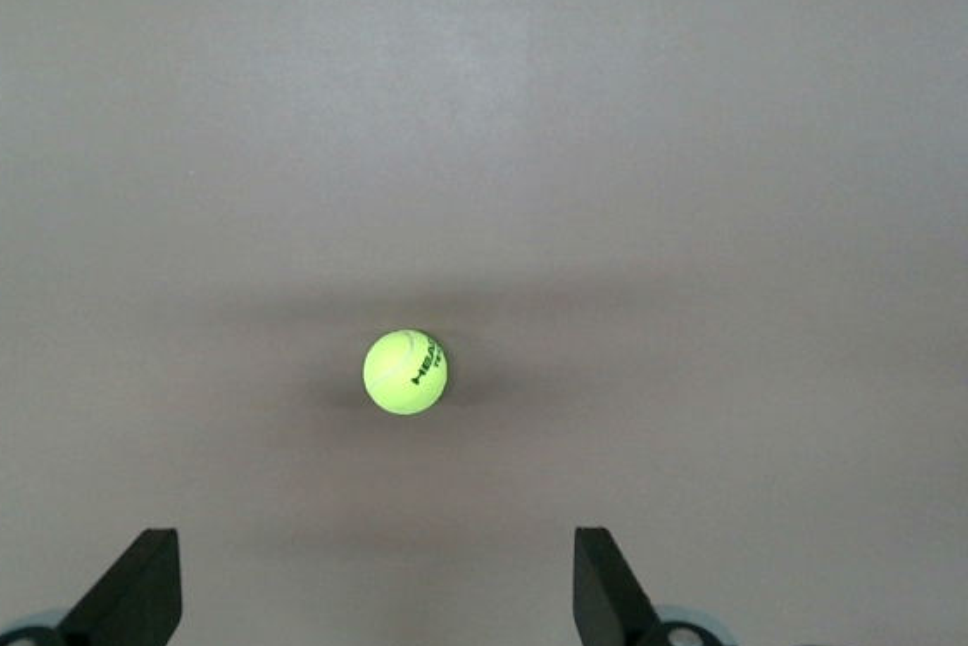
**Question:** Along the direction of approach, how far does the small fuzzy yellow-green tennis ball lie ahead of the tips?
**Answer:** About 0.317 m along the axis.

